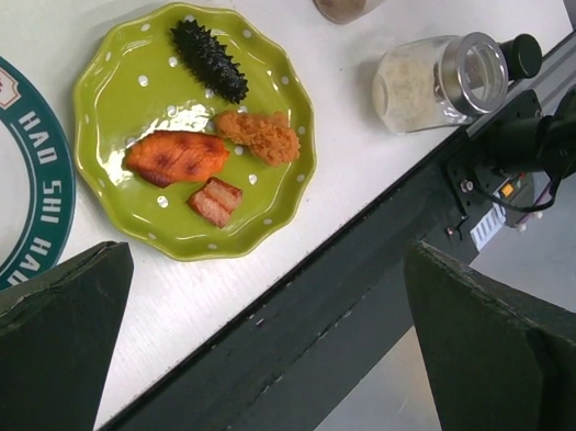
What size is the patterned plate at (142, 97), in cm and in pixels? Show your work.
Physical size ~ 19.1 cm
Edge pixels: (187, 5), (200, 259)
Apparent size = sqrt((200 - 187)**2 + (259 - 5)**2) = 254 px
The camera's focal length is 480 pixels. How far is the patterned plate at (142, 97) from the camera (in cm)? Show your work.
Depth = focal length * physical size / apparent size = 480 * 19.1 / 254 = 36.1 cm
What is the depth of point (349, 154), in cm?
45.7
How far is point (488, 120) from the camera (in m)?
0.562
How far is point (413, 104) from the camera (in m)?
0.411
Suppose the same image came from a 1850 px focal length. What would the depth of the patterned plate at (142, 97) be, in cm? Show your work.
Depth = focal length * physical size / apparent size = 1850 * 19.1 / 254 = 139.1 cm
